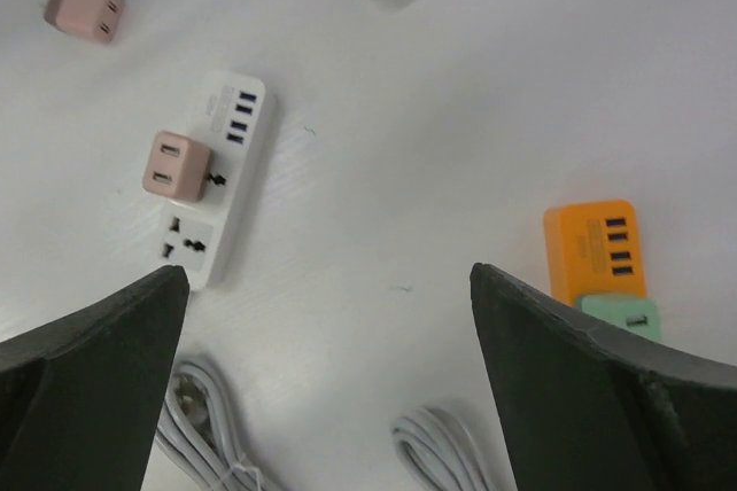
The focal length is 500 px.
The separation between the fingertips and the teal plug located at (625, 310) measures 0.208 meters.
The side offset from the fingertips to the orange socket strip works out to 0.172 meters to the right.
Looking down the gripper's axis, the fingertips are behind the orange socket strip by 0.100 meters.
